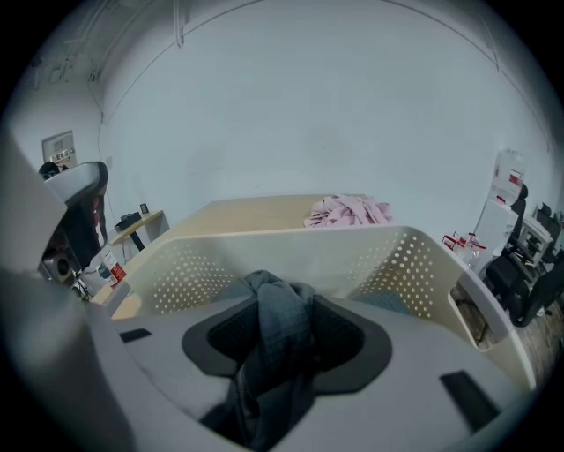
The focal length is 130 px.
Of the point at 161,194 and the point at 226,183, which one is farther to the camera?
the point at 161,194

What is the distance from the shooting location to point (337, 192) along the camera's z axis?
29.63 inches

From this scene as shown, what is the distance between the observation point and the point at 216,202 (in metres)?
0.89

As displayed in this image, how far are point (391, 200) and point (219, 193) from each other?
46.38 inches

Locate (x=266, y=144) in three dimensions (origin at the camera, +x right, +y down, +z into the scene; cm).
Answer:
(-9.8, -48.8, 69.6)

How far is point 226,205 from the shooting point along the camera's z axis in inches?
31.37

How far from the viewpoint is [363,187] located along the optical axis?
27.88 inches

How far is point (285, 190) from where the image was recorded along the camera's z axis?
80.8cm

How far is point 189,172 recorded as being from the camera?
0.86 meters

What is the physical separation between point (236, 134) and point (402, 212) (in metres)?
1.18

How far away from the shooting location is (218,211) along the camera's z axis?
71.6 centimetres

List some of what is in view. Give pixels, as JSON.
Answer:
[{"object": "dark cloth", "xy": [278, 309]}]

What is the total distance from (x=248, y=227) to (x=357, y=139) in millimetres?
725

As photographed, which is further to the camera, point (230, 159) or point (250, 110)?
point (230, 159)

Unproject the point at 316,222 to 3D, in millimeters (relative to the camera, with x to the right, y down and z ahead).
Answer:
(116, -19, 455)

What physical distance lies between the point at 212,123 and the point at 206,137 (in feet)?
0.34

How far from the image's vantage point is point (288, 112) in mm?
587

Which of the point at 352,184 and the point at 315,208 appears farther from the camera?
the point at 352,184
